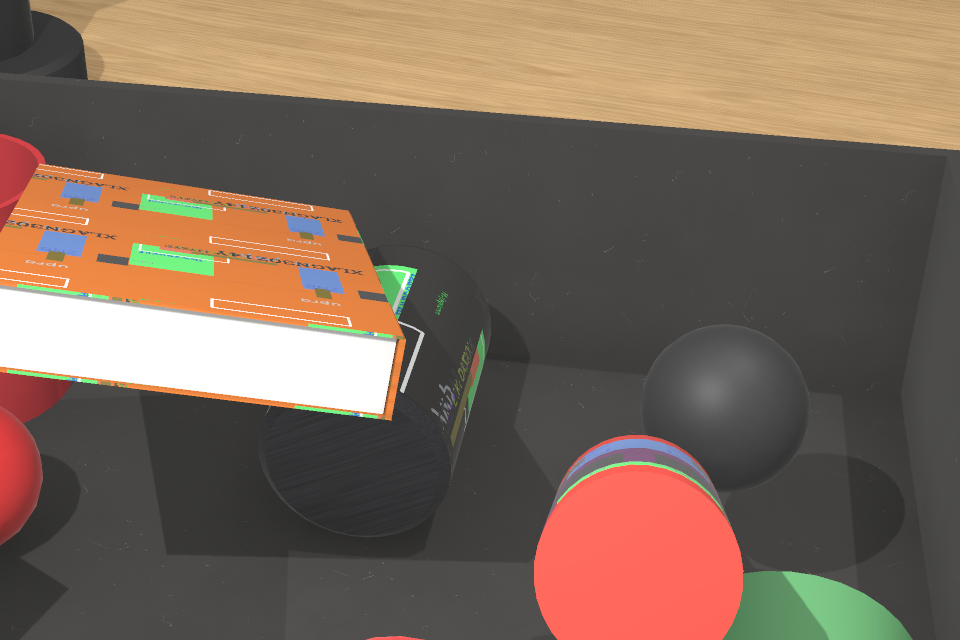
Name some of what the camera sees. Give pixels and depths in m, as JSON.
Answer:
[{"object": "ball", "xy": [728, 404], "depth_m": 0.490}, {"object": "bottle", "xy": [638, 548], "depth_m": 0.376}]

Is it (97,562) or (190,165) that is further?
(190,165)

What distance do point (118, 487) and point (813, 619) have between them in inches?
11.87

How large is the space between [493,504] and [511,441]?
1.72 inches

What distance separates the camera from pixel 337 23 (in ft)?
3.534

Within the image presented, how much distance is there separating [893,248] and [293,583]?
0.944 feet

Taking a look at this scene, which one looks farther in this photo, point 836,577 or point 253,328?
point 836,577

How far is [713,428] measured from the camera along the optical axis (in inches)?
19.34

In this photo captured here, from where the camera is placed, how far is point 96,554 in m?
0.581

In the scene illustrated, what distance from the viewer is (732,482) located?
1.647 ft

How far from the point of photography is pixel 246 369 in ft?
1.500

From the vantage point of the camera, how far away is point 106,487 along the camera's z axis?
616 millimetres

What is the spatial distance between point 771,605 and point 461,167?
0.924 ft

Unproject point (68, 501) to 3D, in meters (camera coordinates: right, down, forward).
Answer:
(-0.163, 0.072, 0.608)

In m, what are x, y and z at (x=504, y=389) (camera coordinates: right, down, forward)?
(0.011, 0.031, 0.682)

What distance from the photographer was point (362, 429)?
560 millimetres

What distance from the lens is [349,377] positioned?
0.463 metres
